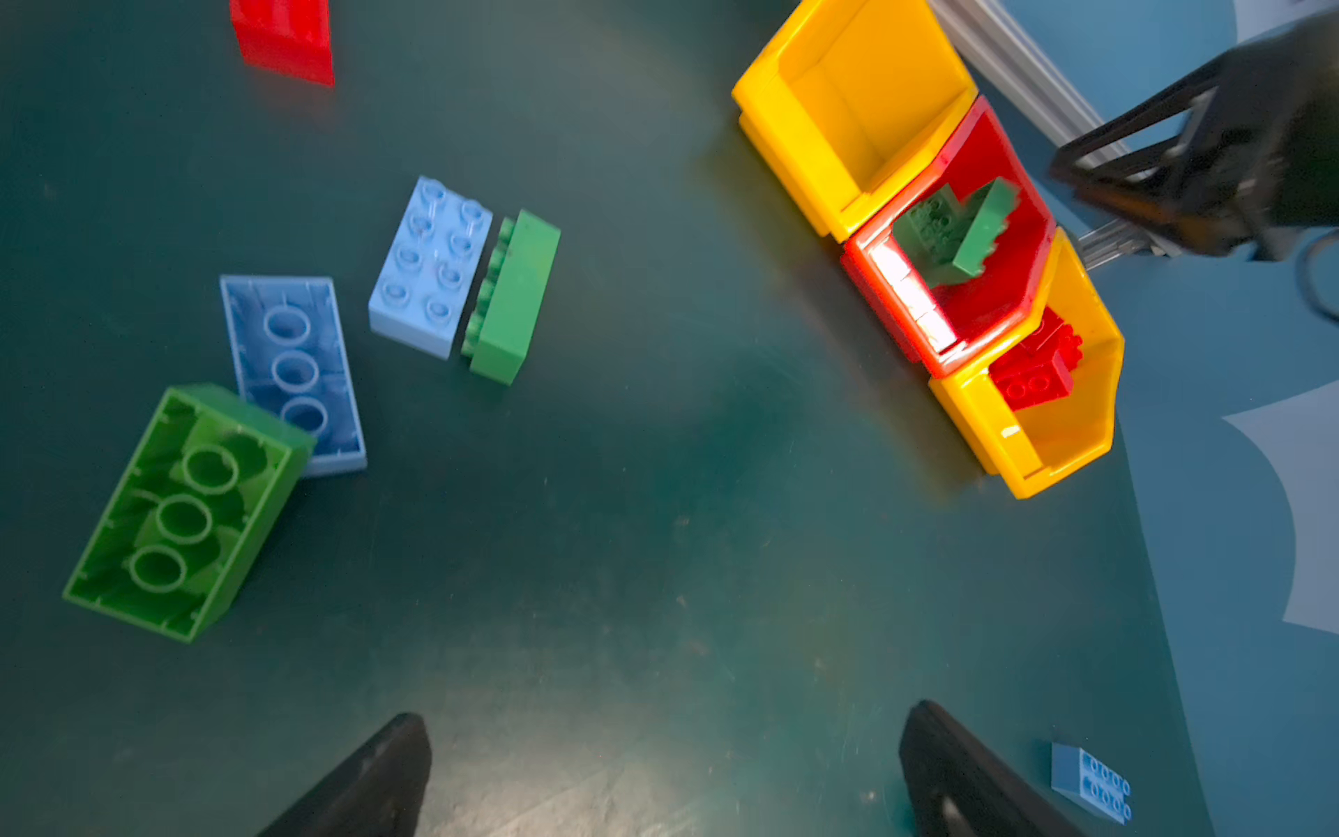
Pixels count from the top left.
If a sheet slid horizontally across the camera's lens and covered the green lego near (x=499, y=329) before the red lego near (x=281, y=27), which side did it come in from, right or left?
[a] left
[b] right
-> [b]
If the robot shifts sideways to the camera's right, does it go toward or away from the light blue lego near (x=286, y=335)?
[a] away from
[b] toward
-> [a]
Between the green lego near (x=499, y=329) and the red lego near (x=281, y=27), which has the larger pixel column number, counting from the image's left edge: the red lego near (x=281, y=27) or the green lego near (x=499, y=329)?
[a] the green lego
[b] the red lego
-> [a]
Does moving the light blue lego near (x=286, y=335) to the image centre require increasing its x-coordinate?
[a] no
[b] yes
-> [b]
